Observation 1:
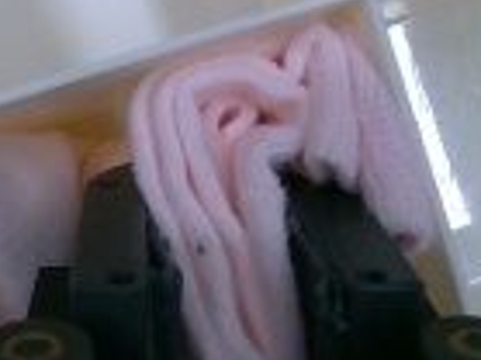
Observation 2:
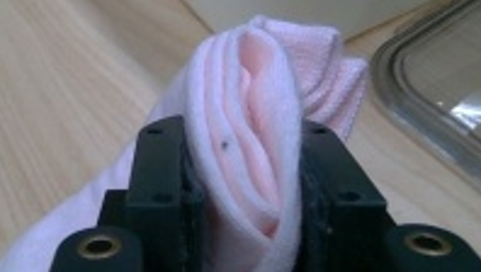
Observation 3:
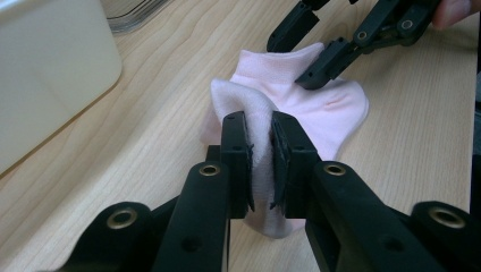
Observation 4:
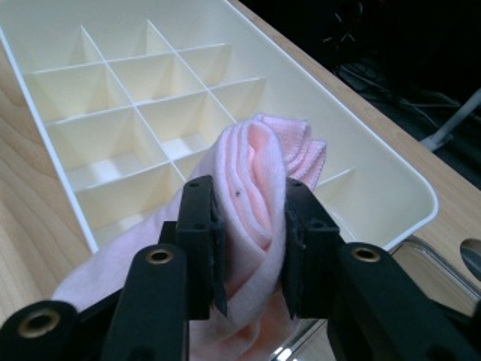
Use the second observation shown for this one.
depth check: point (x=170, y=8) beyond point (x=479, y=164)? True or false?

true

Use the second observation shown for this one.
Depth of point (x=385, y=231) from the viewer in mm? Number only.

74

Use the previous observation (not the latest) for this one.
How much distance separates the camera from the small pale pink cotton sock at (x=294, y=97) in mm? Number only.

173

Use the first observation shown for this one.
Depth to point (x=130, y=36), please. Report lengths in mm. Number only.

132

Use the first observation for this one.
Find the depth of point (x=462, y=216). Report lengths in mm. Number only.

141

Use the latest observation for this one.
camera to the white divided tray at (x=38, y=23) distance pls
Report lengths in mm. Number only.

246

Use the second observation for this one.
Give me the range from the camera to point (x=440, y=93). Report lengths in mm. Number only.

227

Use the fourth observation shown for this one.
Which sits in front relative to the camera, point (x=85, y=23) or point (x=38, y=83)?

point (x=38, y=83)

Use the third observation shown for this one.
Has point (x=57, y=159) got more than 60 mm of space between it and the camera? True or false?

true

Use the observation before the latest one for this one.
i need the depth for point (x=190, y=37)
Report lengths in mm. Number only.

209

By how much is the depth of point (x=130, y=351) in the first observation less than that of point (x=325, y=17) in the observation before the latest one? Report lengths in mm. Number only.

163

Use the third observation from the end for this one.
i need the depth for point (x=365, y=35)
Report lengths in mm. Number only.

247

